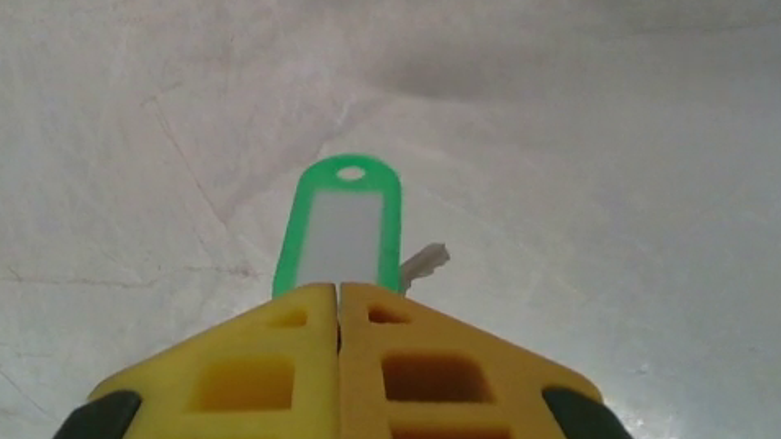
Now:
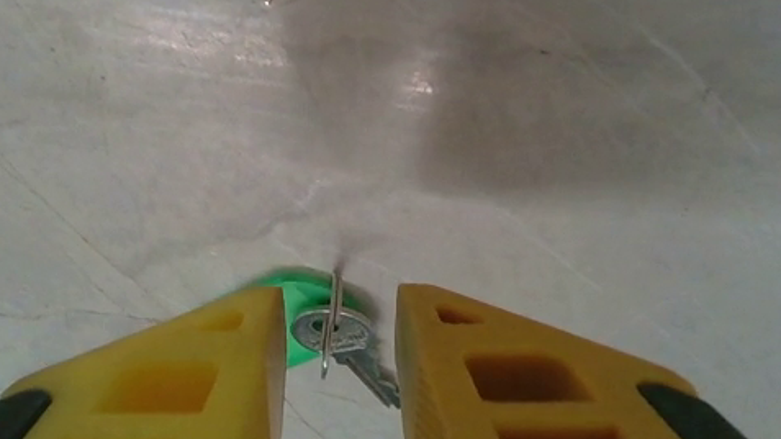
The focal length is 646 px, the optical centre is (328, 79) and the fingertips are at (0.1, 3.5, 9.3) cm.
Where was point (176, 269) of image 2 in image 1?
[255, 206]
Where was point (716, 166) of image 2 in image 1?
[578, 38]
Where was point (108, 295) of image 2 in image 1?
[206, 246]
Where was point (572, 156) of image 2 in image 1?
[496, 47]
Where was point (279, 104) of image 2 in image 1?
[326, 41]
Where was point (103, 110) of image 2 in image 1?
[229, 65]
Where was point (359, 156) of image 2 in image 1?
[372, 73]
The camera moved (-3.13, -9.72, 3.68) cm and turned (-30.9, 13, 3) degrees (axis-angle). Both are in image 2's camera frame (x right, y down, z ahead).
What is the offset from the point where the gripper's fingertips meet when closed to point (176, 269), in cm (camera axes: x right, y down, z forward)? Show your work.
In image 1: (255, 206)
Lens distortion: small
Corrected for the turn = (255, 206) rotated by (30.9, -13, -3) degrees = (87, -149)
Disparity in y = -149 − 269 = -418 px
Pixels from centre = -149 − 79 = -228 px
Depth = (focal length × move down − pixels from centre × move ahead) ÷ disparity = (646 × (-9.72) − (-228) × 3.68) ÷ (-418) = (-6279.12 − (-839.04)) ÷ (-418) = -5440.08 ÷ (-418) = 13.0 cm
Right of the camera = (x − centre x) × depth ÷ focal length = (176 − 328) × 13.0 ÷ 646 = -3.1 cm
Down from the camera = (y − centre y) × depth ÷ focal length = (269 − 79) × 13.0 ÷ 646 = 3.8 cm
From the fingertips = (right, down, depth) − fingertips = (-3.1, 3.8, 13.0) − (0.1, 3.5, 9.3) = (-3.2, 0.3, 3.7) cm
Would the fingertips close on that exact spot? no
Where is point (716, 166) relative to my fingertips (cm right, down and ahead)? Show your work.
In image 1: (578, 38)
Lens distortion: small
Corrected for the turn = (578, 38) rotated by (30.9, -13, -3) degrees = (438, -362)
Disparity in y = -362 − 166 = -528 px
Pixels from centre = -362 − 79 = -441 px
Depth = (focal length × move down − pixels from centre × move ahead) ÷ disparity = (646 × (-9.72) − (-441) × 3.68) ÷ (-528) = (-6279.12 − (-1622.88)) ÷ (-528) = -4656.24 ÷ (-528) = 8.8 cm
Right of the camera = (x − centre x) × depth ÷ focal length = (716 − 328) × 8.8 ÷ 646 = 5.3 cm
Down from the camera = (y − centre y) × depth ÷ focal length = (166 − 79) × 8.8 ÷ 646 = 1.2 cm
From the fingertips = (right, down, depth) − fingertips = (5.3, 1.2, 8.8) − (0.1, 3.5, 9.3) = (5.2, -2.3, -0.5) cm
Would the fingertips close on that exact spot? no
